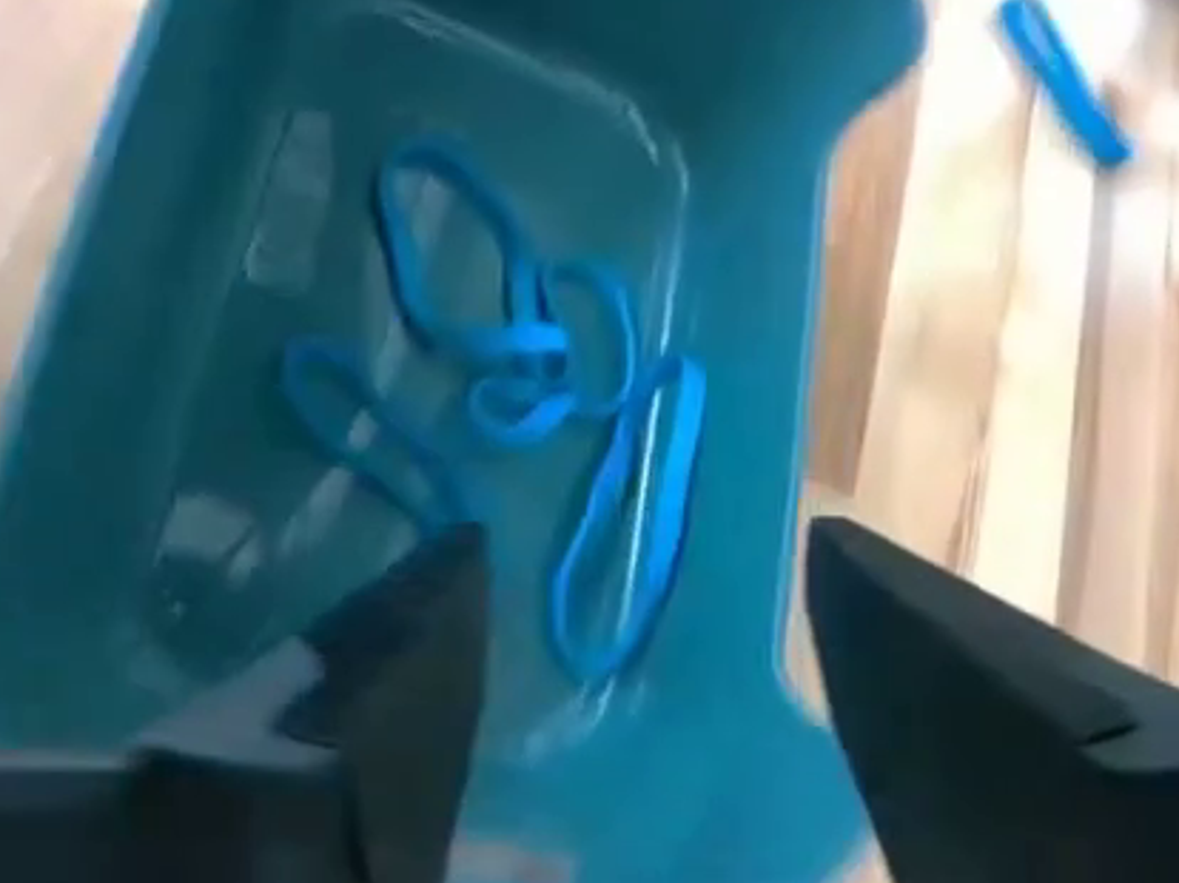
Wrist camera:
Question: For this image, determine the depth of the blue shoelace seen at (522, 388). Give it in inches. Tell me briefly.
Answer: It's 9.0 inches away.

